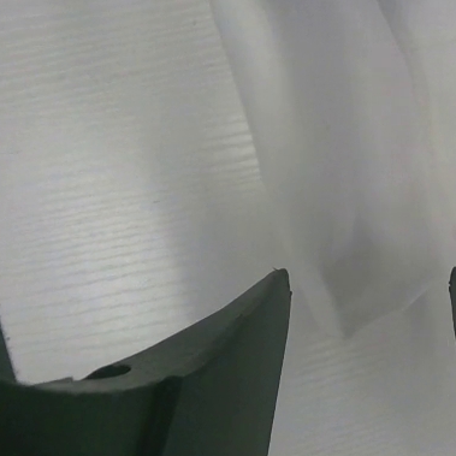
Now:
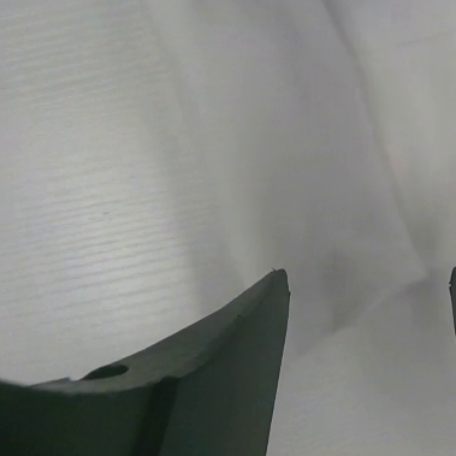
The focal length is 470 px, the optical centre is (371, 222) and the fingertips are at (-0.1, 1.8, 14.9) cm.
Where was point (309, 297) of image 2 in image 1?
[348, 292]
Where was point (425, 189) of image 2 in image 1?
out of view
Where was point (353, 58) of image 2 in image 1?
[402, 53]
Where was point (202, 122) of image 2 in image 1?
[256, 113]
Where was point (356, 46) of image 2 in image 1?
[406, 42]
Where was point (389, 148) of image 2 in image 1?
[430, 143]
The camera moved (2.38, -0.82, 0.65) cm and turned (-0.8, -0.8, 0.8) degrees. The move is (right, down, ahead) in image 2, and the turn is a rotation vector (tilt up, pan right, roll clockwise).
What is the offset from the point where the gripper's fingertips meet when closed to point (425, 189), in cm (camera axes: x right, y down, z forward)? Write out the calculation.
Same point in image 1: out of view, so can't triangulate
Depth by eye ≈ 21.8 cm
Right of the camera = (x - centre x) × depth / focal length = (425 - 371) × 21.8 / 470 = 2.5 cm
Down from the camera = (y - centre y) × depth / focal length = (189 - 222) × 21.8 / 470 = -1.5 cm
From the fingertips = (right, down, depth) - fingertips = (2.5, -1.5, 21.8) - (-0.1, 1.8, 14.9) = (2.6, -3.3, 6.9) cm
Between the fingers? no
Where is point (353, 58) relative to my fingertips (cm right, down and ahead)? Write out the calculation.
Same point in image 1: (402, 53)
Lens distortion: small
Without the rotation = (402, 53) rotated by (0.8, 0.8, -0.8) degrees = (406, 45)
Shift in x = 406 - 353 = 53 px
Pixels from centre = 406 - 371 = 35 px
Depth = (focal length × move right - pixels from centre × move ahead) / shift = (470 × 2.38 - 35 × 0.65) / 53 = (1118.6 - 22.75) / 53 = 1095.85 / 53 = 20.7 cm
Right of the camera = (x - centre x) × depth / focal length = (353 - 371) × 20.7 / 470 = -0.8 cm
Down from the camera = (y - centre y) × depth / focal length = (58 - 222) × 20.7 / 470 = -7.2 cm
From the fingertips = (right, down, depth) - fingertips = (-0.8, -7.2, 20.7) - (-0.1, 1.8, 14.9) = (-0.7, -9.0, 5.8) cm
Between the fingers? no
